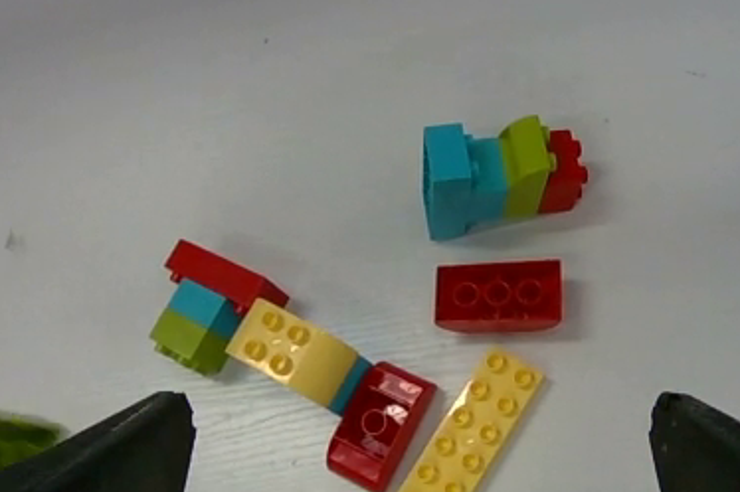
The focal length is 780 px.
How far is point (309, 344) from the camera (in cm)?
36.4
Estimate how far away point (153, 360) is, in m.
0.45
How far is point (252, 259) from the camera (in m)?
0.46
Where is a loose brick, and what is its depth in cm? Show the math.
Location: (469, 443)
Edge pixels: (439, 424), (496, 460)
Size in the image = sqrt((496 - 439)^2 + (460 - 424)^2) = 67 px
True size ≈ 3.3 cm
Depth = focal length * true size / size in the image = 780 * 3.3 / 67 = 38.4 cm
